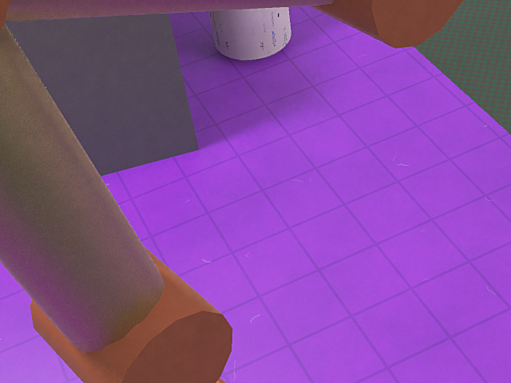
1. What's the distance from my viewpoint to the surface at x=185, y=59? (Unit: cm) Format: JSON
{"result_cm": 96.3}
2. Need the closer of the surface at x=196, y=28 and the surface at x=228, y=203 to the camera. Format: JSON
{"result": "surface at x=228, y=203"}
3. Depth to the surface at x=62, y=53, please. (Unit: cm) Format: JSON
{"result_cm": 74.3}
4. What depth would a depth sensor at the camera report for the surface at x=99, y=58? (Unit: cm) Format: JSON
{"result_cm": 75.6}
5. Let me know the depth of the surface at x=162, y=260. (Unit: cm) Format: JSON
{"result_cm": 75.7}
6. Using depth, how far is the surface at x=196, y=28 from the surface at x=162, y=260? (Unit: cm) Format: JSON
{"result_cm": 35.0}
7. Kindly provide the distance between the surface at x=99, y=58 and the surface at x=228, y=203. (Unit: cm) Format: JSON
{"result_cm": 17.2}
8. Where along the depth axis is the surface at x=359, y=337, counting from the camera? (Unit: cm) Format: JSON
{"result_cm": 67.6}
